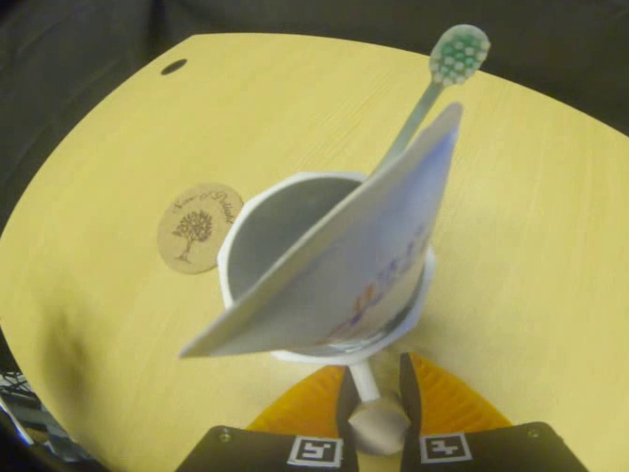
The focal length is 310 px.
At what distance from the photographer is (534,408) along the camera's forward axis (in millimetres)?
145

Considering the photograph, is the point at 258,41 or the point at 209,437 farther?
the point at 258,41

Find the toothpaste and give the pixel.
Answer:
(347, 263)

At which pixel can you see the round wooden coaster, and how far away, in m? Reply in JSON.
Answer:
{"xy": [199, 228], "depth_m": 0.271}

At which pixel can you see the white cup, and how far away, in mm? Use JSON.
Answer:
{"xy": [287, 228], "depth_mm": 137}

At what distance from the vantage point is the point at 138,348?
0.774ft

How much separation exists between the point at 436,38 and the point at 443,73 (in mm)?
402

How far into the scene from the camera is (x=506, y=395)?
0.520 feet

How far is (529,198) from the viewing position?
0.731 ft

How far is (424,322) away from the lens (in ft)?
0.66

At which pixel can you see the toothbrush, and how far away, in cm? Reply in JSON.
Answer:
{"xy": [446, 69], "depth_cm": 8.3}

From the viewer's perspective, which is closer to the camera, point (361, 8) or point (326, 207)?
point (326, 207)

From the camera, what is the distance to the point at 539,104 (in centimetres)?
27.4

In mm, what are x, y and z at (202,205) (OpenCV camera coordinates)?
(-111, -32, 282)

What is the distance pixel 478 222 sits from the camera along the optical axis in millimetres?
225

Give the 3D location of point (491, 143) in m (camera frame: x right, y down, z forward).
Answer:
(0.178, -0.110, 0.258)

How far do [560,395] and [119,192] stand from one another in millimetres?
518

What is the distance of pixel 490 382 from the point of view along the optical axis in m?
0.17

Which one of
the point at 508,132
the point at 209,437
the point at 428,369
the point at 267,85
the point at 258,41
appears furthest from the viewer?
the point at 258,41

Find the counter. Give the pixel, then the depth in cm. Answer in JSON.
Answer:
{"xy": [574, 244], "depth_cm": 19.3}

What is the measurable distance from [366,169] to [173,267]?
0.21 metres

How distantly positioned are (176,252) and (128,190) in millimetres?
145
